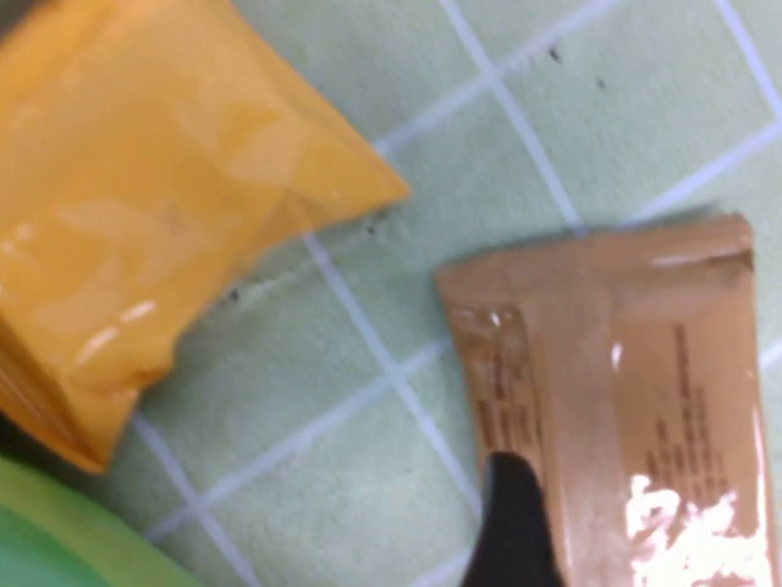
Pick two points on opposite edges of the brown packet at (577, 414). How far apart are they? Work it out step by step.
Actual size ≈ 5.6 cm
Opposite edges: (474, 423), (760, 400)
Size in the image = √((760 - 474)² + (423 - 400)²) = 287 px
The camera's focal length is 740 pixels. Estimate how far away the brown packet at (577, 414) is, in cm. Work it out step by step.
Distance from the camera = focal length · actual size / size in the image = 740 · 5.6 / 287 = 14.4 cm
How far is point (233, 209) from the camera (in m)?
0.124
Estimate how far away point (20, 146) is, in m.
0.120
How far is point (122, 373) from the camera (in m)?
0.129
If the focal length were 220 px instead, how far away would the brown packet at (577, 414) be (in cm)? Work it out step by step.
Distance from the camera = focal length · actual size / size in the image = 220 · 5.6 / 287 = 4.3 cm
